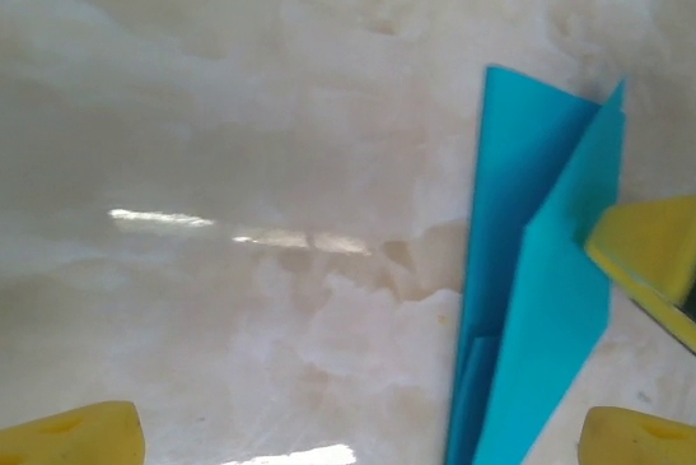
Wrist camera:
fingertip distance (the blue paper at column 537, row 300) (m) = 0.127
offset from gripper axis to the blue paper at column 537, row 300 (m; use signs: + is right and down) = (0.070, 0.034)
